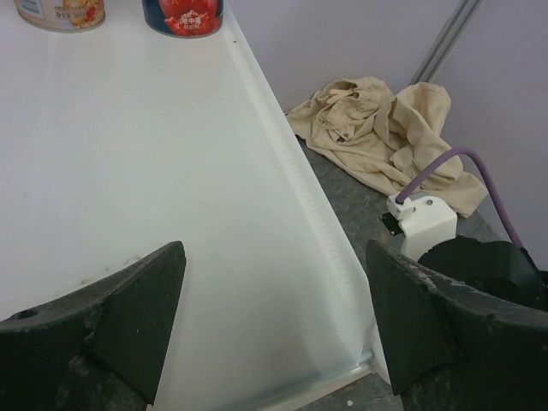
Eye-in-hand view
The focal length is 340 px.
### If this photo were placed immediately to the left of another photo, would the tin seen at 63,16 be closer to the join than to this photo's outer edge?
A. yes B. no
B

### Is the tin seen at 63,16 farther from the right or left edge of the photo?
A. right B. left
A

